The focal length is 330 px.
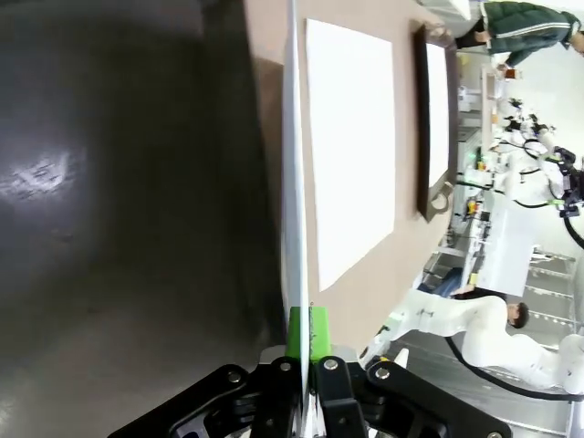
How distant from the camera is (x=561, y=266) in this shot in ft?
15.932

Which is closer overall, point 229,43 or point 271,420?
point 271,420

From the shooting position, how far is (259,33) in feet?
0.766

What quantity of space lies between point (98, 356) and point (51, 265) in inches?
2.64

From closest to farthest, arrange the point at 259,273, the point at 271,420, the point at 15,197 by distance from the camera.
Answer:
the point at 271,420
the point at 15,197
the point at 259,273

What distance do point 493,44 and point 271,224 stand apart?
261.0 centimetres

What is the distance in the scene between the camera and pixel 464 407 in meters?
0.073

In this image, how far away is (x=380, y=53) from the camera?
401mm

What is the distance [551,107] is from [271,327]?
5.560 m

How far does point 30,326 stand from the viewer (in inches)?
5.31

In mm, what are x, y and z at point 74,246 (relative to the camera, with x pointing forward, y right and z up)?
(154, -119, -13)

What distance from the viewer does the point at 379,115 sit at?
0.424 metres

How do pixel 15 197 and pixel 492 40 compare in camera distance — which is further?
pixel 492 40

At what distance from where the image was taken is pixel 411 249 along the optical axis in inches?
25.58

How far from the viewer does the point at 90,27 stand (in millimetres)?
132

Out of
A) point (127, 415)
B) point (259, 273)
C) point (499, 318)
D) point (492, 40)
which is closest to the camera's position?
point (127, 415)

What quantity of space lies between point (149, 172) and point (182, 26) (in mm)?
95

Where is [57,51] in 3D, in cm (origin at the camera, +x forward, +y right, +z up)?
(12.2, -12.0, 8.7)

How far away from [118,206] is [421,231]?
64.3 centimetres

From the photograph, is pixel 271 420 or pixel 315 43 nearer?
pixel 271 420

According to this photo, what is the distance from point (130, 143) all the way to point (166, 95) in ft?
0.123

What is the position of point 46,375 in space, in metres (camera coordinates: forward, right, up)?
(0.142, -0.146, -0.091)

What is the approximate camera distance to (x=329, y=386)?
0.287 feet
